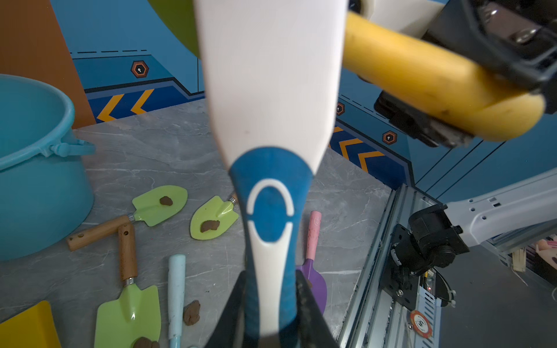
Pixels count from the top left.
- the surface at (56,68) range from camera: 41.3 centimeters
- depth margin the surface at (498,281) over the surface at (150,288): 19.7 centimeters
- Distance (the surface at (56,68), the surface at (487,266)): 112.9 centimeters
